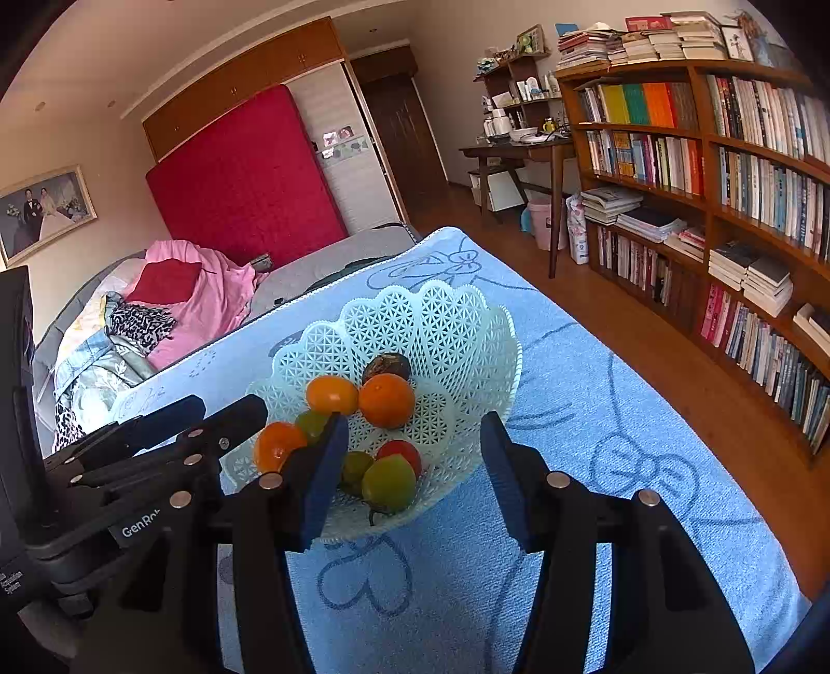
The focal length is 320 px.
the depth move for the pale lattice basket at column 462, row 347 to reach the green fruit at column 390, row 478, relative to the camera, is closer
For the pale lattice basket at column 462, row 347 versus the green fruit at column 390, row 478 in the camera frame, the vertical direction is up.
